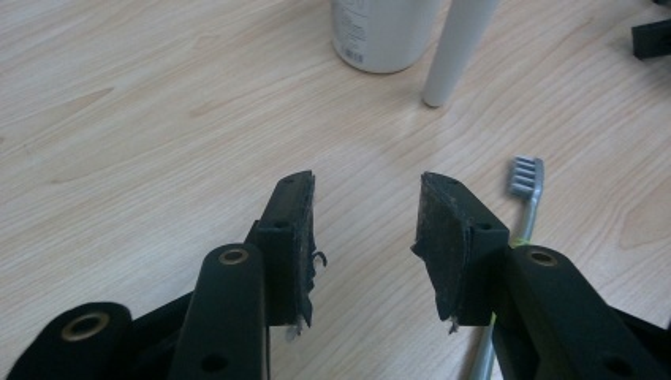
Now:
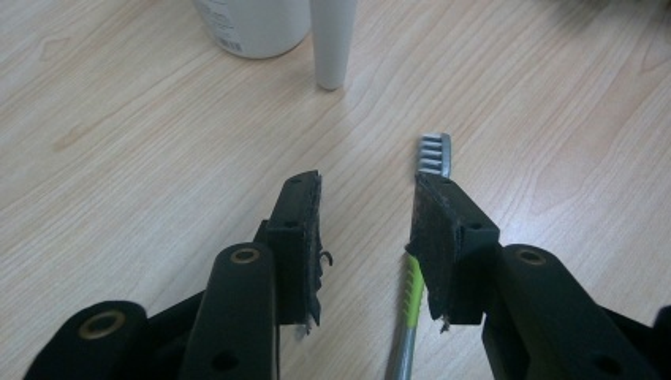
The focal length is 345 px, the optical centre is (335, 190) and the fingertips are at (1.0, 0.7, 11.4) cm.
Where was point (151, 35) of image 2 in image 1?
[284, 42]
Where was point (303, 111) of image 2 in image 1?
[405, 121]
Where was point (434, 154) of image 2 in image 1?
[528, 173]
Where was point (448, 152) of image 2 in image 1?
[541, 174]
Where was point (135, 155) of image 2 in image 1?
[255, 131]
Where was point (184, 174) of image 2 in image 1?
[294, 153]
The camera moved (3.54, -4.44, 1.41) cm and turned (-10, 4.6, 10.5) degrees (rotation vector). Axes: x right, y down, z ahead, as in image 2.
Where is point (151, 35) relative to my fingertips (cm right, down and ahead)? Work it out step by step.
Same point in image 1: (284, 42)
Lens distortion: small
Without the rotation = (284, 42) rotated by (10, -4.6, -10.5) degrees = (214, -23)
Parallax in x = 214 - 151 = 63 px
Pixels from centre = 214 - 335 = -121 px
Depth = (focal length * move right - pixels from centre * move ahead) / parallax = (345 * 3.54 - (-121) * 1.41) / 63 = (1221.3 - (-170.61)) / 63 = 1391.91 / 63 = 22.1 cm
Right of the camera ≈ -12.0 cm
Down from the camera ≈ -10.0 cm
From the fingertips = (right, down, depth) - fingertips = (-12.0, -10.0, 22.1) - (1.0, 0.7, 11.4) = (-13.0, -10.7, 10.7) cm
Would closing now pinch that exact spot? no
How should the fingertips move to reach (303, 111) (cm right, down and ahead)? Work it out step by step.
Same point in image 1: (405, 121)
Lens distortion: small
Without the rotation = (405, 121) rotated by (10, -4.6, -10.5) degrees = (360, 47)
Parallax in y = 47 - 111 = -64 px
Pixels from centre = 47 - 190 = -143 px
Depth = (focal length * move down - pixels from centre * move ahead) / parallax = (345 * (-4.44) - (-143) * 1.41) / (-64) = (-1531.8 - (-201.63)) / (-64) = -1330.17 / (-64) = 20.8 cm
Right of the camera = (x - centre x) * depth / focal length = (303 - 335) * 20.8 / 345 = -1.9 cm
Down from the camera = (y - centre y) * depth / focal length = (111 - 190) * 20.8 / 345 = -4.8 cm
From the fingertips = (right, down, depth) - fingertips = (-1.9, -4.8, 20.8) - (1.0, 0.7, 11.4) = (-2.9, -5.5, 9.4) cm
Would closing now pinch that exact spot? no
